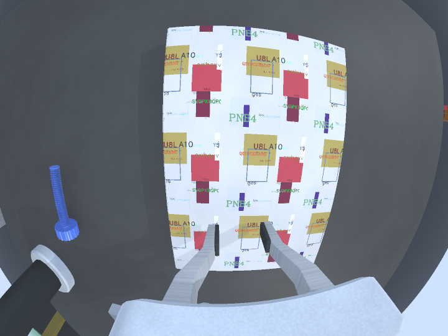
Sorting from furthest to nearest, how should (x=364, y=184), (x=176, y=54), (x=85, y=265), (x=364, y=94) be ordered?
(x=85, y=265), (x=364, y=184), (x=364, y=94), (x=176, y=54)

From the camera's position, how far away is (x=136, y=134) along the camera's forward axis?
0.440 ft

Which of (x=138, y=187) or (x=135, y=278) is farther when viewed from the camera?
(x=135, y=278)

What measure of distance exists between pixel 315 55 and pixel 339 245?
19.5 centimetres

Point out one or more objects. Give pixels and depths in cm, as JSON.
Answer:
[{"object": "bolt", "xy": [65, 225], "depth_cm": 13.7}, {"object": "book", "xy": [250, 140], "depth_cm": 11.7}]

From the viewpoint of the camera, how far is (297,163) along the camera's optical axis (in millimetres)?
121

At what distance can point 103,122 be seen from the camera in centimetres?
13.0

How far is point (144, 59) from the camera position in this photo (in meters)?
0.12

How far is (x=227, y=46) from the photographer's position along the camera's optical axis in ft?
0.33

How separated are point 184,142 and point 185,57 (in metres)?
0.06

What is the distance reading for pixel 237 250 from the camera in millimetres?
139

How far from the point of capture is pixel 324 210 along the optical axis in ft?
0.43

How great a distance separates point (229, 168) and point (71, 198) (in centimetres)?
17.2

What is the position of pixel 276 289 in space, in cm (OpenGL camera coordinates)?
(6.5, -14.7, -18.4)

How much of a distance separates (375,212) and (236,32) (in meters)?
0.23

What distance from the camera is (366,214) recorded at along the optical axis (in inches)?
6.36

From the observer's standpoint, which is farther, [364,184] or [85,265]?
[85,265]

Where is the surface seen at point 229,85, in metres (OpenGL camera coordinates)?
(0.004, 0.052, -0.107)
